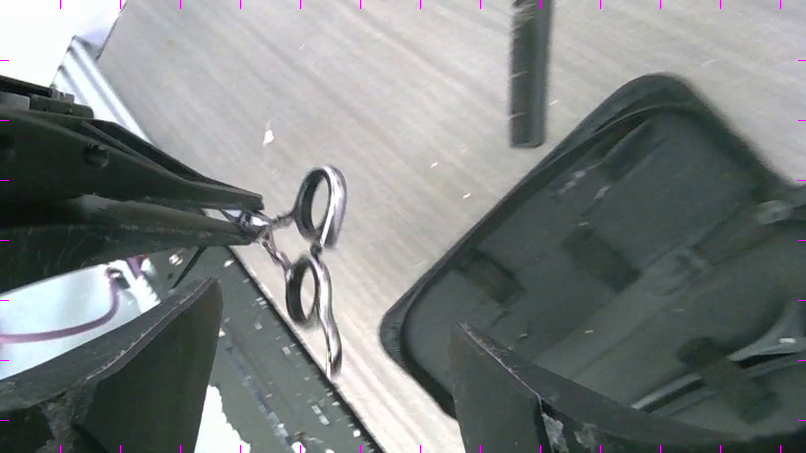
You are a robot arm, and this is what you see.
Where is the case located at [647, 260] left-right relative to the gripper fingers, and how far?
6.8 inches to the right
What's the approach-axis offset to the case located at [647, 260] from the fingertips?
Approx. 3.6 inches
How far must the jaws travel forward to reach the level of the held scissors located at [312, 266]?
Approx. 1.4 inches
